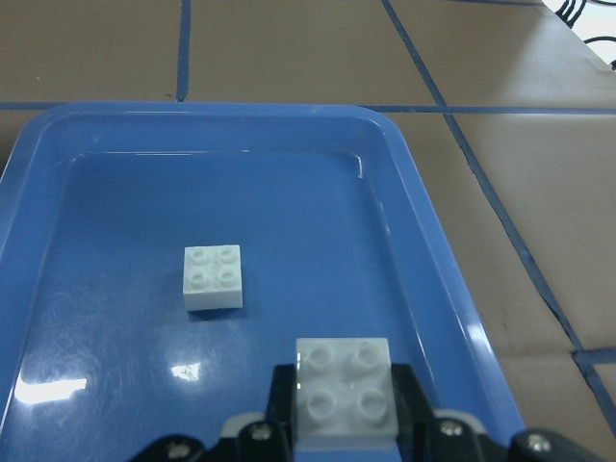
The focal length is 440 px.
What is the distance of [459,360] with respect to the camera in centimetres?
22.9

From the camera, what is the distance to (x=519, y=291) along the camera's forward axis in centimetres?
29.5

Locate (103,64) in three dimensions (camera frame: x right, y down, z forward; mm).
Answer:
(-194, -151, 409)

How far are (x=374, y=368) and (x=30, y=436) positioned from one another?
6.82 inches

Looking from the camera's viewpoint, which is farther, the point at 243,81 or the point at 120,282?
the point at 243,81

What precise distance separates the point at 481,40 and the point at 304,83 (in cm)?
24.1

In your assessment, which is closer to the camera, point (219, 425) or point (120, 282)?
point (219, 425)

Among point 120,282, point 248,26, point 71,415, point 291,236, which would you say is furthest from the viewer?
point 248,26

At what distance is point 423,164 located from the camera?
1.207 ft

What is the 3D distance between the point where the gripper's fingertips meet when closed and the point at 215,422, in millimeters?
93

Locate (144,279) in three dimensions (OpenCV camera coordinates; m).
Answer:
(-0.102, 0.031, 0.268)

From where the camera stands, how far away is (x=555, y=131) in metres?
0.419

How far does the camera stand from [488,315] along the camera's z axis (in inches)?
11.04

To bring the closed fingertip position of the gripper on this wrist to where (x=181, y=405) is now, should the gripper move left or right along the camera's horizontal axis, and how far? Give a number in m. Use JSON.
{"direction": "left", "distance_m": 0.077}

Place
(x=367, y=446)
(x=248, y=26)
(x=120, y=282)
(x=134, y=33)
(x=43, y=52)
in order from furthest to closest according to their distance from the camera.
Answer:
(x=248, y=26) > (x=134, y=33) > (x=43, y=52) > (x=120, y=282) > (x=367, y=446)

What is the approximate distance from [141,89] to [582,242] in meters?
0.380

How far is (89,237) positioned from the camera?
0.929 ft

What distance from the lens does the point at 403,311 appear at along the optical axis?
0.273 meters

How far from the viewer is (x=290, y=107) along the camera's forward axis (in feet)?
1.123

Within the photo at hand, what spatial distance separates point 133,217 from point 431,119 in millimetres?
271

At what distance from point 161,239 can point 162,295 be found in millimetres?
43

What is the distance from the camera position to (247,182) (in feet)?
1.083

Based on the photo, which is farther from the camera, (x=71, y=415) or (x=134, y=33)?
(x=134, y=33)

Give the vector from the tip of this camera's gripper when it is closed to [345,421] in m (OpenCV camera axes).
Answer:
(-0.001, -0.001, -0.023)

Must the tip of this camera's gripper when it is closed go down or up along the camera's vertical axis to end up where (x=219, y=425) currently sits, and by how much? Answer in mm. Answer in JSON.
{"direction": "down", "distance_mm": 38}

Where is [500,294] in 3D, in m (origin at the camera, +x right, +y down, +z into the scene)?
(0.122, 0.043, 0.292)

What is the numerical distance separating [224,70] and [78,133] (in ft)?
0.520
